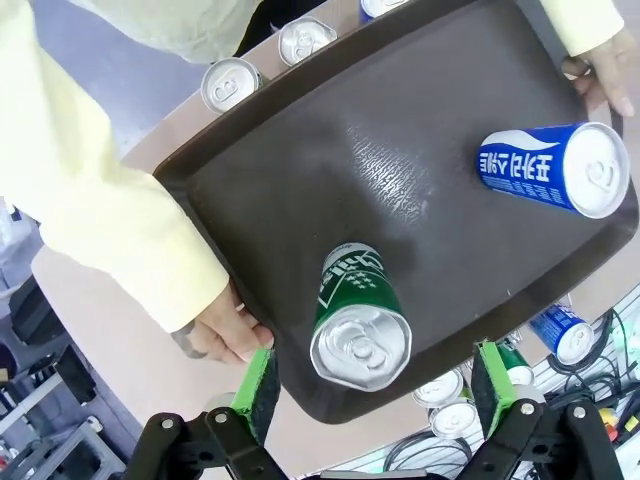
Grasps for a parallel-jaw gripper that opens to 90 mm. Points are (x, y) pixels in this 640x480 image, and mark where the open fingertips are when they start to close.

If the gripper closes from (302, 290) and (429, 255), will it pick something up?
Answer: No

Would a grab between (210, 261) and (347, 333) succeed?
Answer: No

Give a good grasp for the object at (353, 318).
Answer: [[295, 328], [423, 315]]

